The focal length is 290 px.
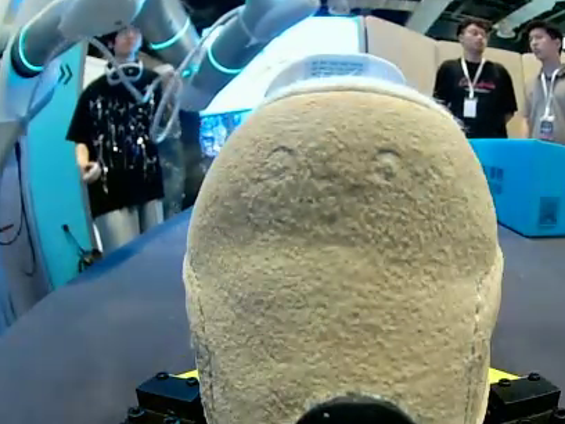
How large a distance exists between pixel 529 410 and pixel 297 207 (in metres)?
0.082

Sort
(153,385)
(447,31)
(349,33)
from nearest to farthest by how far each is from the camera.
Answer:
(153,385) < (349,33) < (447,31)

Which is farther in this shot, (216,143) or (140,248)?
(216,143)

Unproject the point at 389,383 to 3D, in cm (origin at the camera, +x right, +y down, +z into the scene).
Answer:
(1.9, 3.2, 4.6)

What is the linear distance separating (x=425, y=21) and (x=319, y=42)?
188.22 inches

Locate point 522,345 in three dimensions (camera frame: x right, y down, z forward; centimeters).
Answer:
(14.2, 7.8, 11.7)

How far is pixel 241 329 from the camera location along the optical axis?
56mm

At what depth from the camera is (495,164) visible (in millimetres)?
386

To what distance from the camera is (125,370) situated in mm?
150

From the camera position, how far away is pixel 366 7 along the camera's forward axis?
481.4 cm

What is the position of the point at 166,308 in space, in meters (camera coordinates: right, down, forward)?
(-0.104, 0.078, 0.231)

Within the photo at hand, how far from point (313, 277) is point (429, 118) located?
0.133 feet

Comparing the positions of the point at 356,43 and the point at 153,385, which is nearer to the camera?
the point at 153,385

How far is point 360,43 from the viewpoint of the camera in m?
1.707

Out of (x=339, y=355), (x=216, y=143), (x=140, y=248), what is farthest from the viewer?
(x=216, y=143)

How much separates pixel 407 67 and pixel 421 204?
2.232 meters

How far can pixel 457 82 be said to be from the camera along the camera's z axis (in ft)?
4.830

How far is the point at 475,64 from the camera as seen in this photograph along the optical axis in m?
1.358

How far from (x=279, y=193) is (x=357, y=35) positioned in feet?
6.797

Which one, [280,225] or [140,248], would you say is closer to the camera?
[280,225]

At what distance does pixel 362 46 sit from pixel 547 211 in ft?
5.984

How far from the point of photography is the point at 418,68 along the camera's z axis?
1.844 meters

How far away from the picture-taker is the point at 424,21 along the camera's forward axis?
180.30 inches
